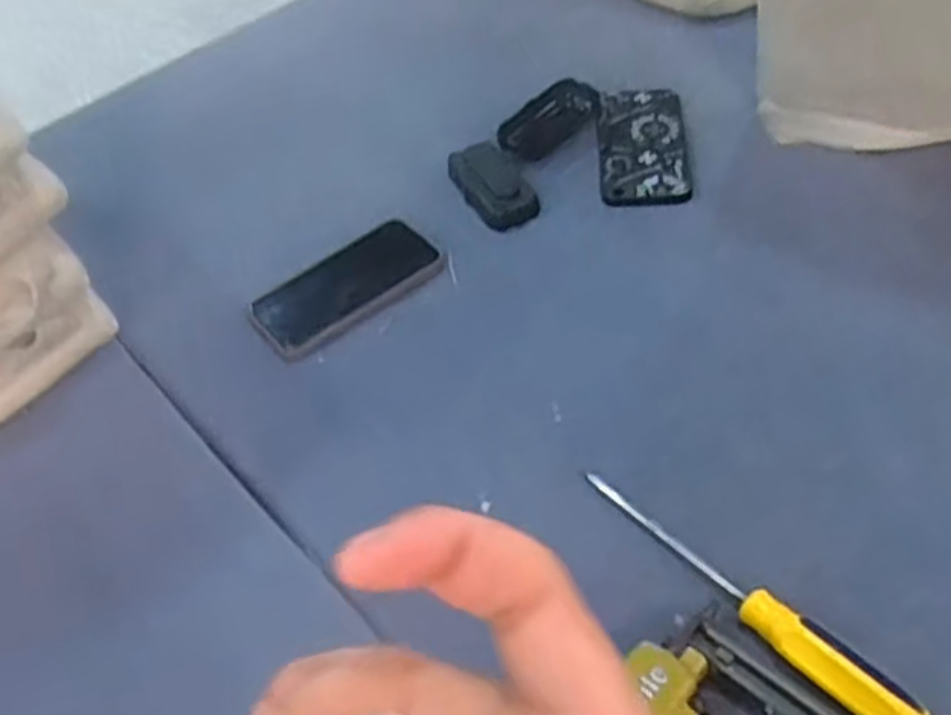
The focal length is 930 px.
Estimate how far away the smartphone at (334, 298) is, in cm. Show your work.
Opposite edges: (264, 339), (426, 238)
Real span across the line of sight ≈ 16.4 cm
Apparent span = √((426 - 264)² + (339 - 238)²) = 191 px
Distance = focal length × real span / apparent span = 930 × 16.4 / 191 = 79.9 cm
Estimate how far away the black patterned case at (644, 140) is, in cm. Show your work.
Opposite edges: (644, 89), (644, 205)
Real span across the line of sight ≈ 10.9 cm
Apparent span = 205 - 89 = 116 px
Distance = focal length × real span / apparent span = 930 × 10.9 / 116 = 87.4 cm
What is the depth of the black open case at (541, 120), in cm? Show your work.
Opposite edges: (508, 152), (591, 85)
Real span across the line of sight ≈ 10.3 cm
Apparent span = √((591 - 508)² + (152 - 85)²) = 107 px
Distance = focal length × real span / apparent span = 930 × 10.3 / 107 = 89.5 cm
